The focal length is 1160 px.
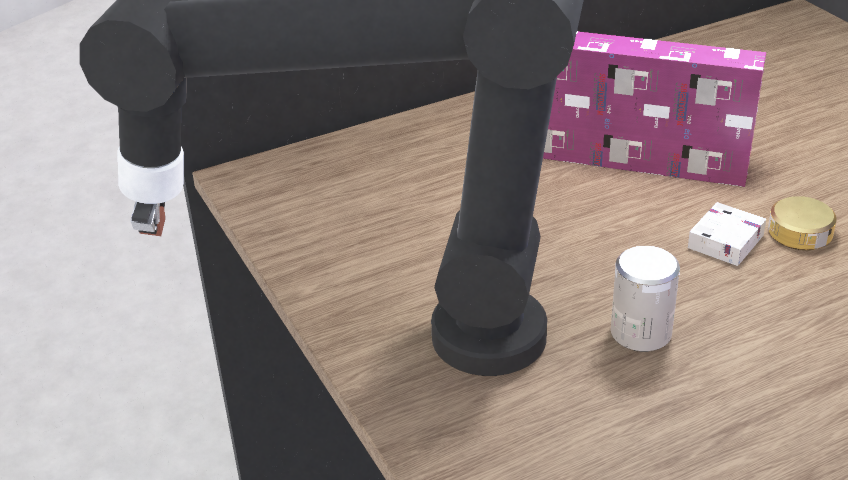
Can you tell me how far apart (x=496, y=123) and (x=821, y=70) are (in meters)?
0.968

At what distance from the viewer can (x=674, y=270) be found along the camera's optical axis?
52.71 inches

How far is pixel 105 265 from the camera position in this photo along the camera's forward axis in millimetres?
3140

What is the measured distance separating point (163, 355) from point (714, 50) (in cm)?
170.0

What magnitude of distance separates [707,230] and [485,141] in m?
0.460

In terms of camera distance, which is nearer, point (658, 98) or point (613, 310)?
point (613, 310)

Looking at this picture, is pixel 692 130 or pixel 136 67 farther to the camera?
pixel 692 130

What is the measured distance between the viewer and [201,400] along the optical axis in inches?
106.34

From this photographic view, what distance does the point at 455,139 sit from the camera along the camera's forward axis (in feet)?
5.914

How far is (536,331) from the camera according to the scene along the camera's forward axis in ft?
4.511

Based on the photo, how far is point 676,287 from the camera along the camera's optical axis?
1.352 metres

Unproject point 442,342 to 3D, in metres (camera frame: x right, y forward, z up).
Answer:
(0.022, 1.370, -0.121)

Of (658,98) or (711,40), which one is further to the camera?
(711,40)

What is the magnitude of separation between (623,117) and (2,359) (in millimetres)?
1834

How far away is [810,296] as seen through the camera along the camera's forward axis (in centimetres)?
146.4

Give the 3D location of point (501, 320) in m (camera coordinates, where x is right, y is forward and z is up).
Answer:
(0.089, 1.322, -0.092)

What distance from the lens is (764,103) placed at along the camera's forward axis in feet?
6.096
